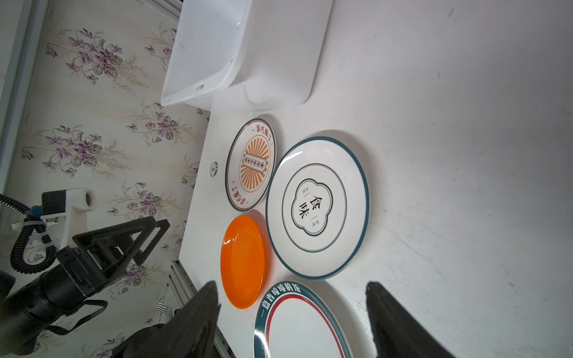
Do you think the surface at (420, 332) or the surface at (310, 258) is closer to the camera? the surface at (420, 332)
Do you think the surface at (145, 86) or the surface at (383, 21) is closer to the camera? the surface at (383, 21)
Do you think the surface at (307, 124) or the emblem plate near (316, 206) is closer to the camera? the emblem plate near (316, 206)
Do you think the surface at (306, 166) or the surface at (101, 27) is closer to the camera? the surface at (306, 166)
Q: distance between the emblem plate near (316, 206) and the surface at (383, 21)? 24.6 cm
